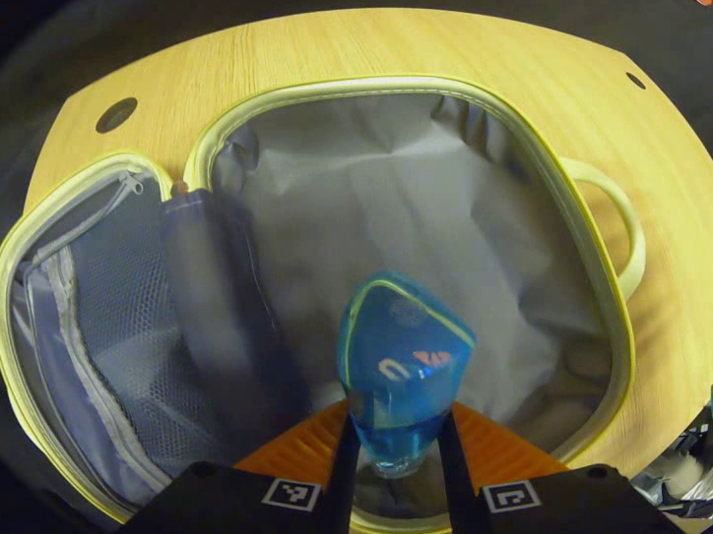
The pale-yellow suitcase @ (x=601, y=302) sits 159 millimeters from the camera.
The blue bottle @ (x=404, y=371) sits 78 millimeters from the camera.
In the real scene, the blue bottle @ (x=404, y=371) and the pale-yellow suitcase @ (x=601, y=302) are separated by 167 millimeters, point to point.
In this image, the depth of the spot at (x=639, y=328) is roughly 212 millimeters.
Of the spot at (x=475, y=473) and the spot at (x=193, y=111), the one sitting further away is the spot at (x=193, y=111).
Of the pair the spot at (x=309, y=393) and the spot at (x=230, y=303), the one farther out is the spot at (x=309, y=393).
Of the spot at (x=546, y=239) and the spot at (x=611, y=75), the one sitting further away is the spot at (x=611, y=75).
